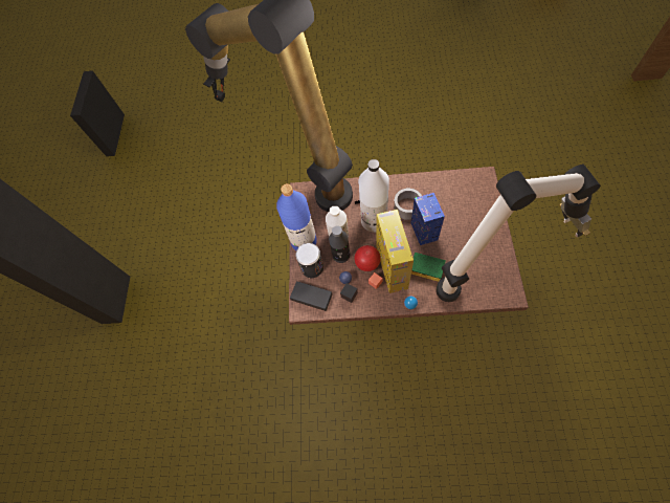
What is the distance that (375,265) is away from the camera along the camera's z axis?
134.0 centimetres

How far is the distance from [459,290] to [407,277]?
0.561 ft

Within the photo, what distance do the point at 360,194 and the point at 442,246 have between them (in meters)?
0.33

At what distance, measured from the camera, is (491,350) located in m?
2.02

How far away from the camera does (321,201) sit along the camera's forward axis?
147.7 centimetres

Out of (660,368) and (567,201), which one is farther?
(660,368)

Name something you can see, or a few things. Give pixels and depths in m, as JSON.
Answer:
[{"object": "box", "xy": [394, 250], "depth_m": 1.173}, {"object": "sponge", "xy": [427, 266], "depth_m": 1.346}, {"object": "can", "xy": [310, 260], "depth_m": 1.301}]

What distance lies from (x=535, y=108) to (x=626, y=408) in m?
1.70

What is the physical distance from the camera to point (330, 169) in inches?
52.06

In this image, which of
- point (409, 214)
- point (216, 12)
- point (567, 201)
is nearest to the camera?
point (567, 201)

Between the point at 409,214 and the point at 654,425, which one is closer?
the point at 409,214

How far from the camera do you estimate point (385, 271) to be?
1318mm

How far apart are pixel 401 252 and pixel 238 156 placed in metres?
1.76

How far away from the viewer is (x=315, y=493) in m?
1.83

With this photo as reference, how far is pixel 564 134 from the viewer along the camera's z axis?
2508 millimetres

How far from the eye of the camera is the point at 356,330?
211.4 centimetres

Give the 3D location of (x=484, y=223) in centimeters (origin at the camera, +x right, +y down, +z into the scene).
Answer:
(33.7, -6.3, 98.1)

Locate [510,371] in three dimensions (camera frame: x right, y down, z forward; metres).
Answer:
(0.796, 0.544, 1.970)
